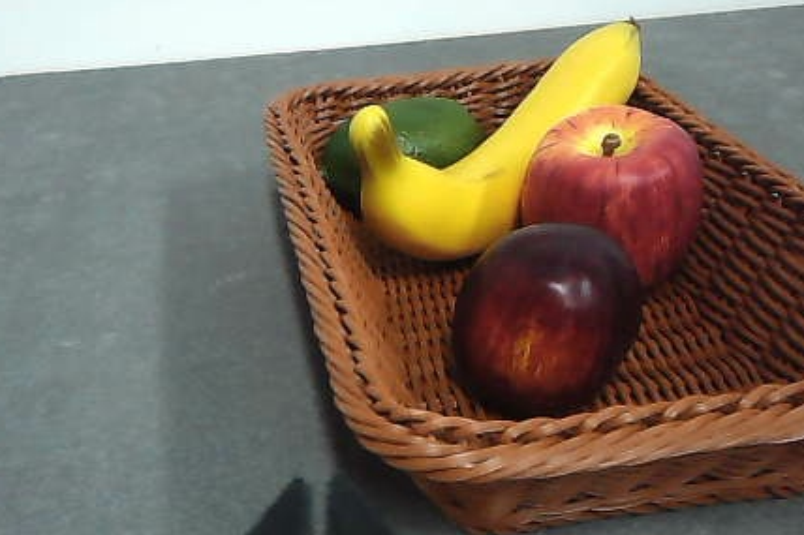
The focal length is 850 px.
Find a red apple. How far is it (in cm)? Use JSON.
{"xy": [617, 169], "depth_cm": 32.1}
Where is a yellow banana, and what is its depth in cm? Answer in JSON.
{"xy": [432, 213], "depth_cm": 34.5}
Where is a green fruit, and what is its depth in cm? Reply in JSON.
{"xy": [438, 128], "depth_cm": 40.4}
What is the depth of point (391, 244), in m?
0.356
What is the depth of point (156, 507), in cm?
28.2
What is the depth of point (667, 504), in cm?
26.4
